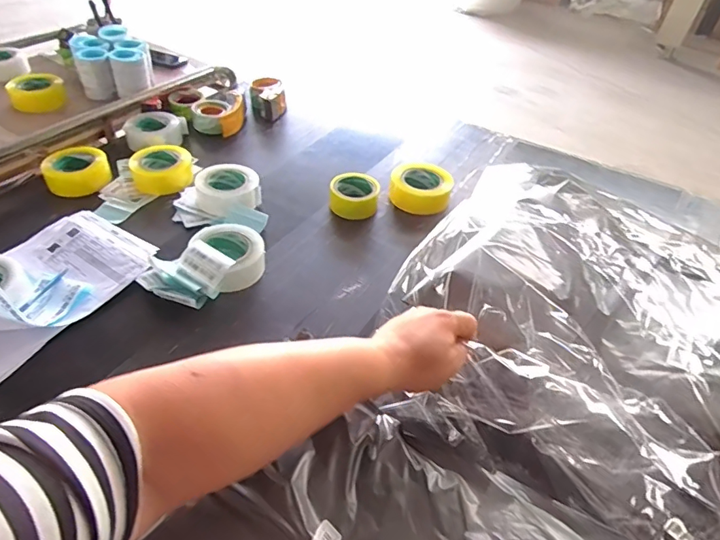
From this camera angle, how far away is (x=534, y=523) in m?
0.413

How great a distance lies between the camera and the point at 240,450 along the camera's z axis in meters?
0.342

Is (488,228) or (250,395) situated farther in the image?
(488,228)

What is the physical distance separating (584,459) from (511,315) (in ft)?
0.525

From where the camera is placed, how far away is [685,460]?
42.0cm

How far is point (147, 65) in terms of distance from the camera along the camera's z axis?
3.133 ft

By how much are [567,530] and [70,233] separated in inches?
28.80

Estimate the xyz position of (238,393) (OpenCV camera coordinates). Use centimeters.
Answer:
(-8.5, 8.6, 33.5)

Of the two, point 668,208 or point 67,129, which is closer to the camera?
point 67,129

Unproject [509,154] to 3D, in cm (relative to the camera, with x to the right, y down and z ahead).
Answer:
(33.6, -26.1, 113.6)

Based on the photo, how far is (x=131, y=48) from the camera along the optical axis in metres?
0.921

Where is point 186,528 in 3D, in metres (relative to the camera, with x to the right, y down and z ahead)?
(-0.136, 0.202, 0.374)

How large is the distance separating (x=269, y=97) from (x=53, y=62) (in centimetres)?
42.5

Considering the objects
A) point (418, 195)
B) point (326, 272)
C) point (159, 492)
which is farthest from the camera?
point (418, 195)

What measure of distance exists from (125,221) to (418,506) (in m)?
0.645

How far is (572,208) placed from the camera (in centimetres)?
72.2

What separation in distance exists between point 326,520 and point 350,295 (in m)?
0.419

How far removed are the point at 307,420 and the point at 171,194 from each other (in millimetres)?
620

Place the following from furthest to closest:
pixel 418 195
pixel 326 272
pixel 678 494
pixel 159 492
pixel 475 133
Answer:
pixel 475 133 → pixel 418 195 → pixel 326 272 → pixel 678 494 → pixel 159 492

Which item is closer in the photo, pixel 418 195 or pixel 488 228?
pixel 488 228

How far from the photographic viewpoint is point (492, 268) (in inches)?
25.31

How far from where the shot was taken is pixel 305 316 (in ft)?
2.443

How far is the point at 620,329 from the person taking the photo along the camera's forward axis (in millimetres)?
615
